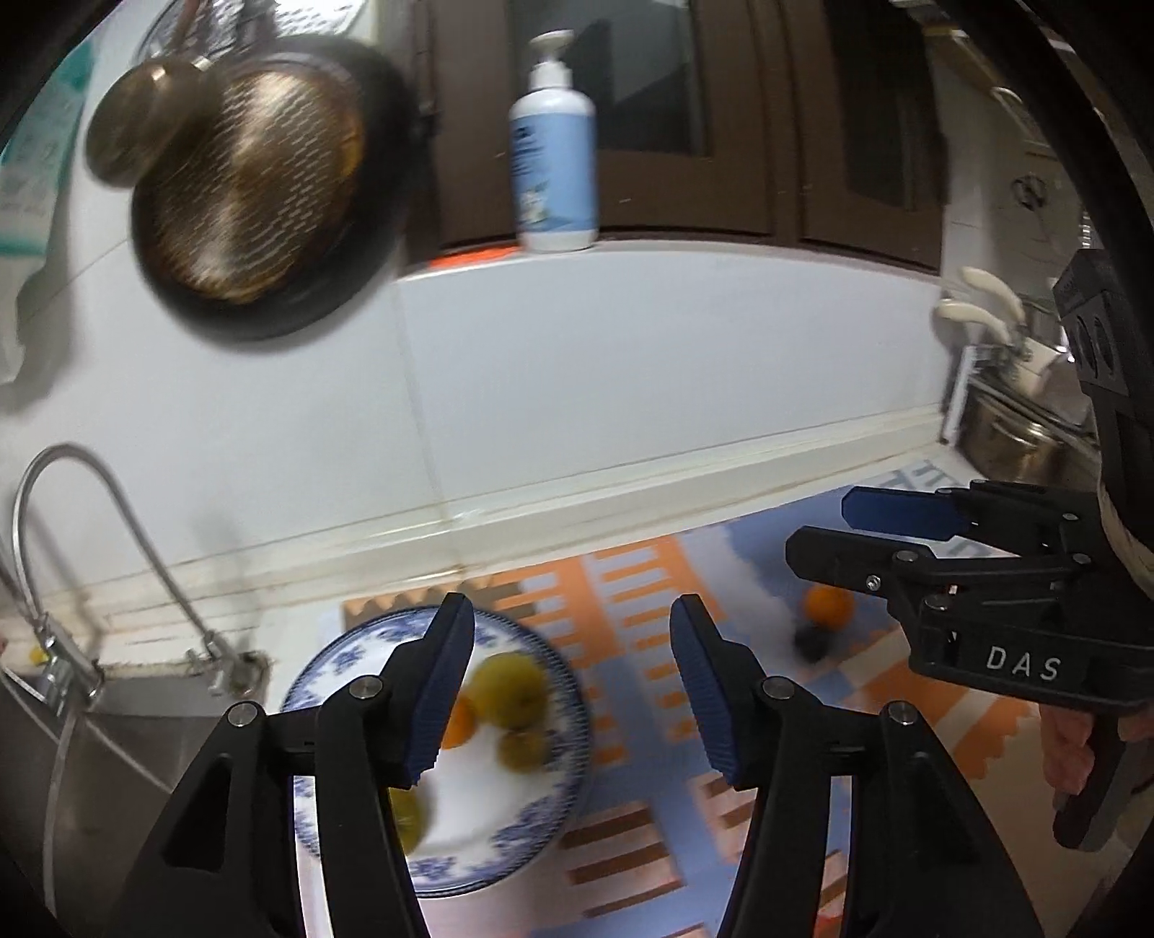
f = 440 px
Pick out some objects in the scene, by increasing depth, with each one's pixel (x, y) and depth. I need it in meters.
- yellow-green round fruit: [410, 820], 0.171 m
- blue and white plate: [487, 820], 0.194 m
- yellow-green round fruit: [526, 751], 0.219 m
- orange fruit: [461, 724], 0.232 m
- yellow-green round fruit: [507, 690], 0.232 m
- blue white pump bottle: [553, 126], 0.232 m

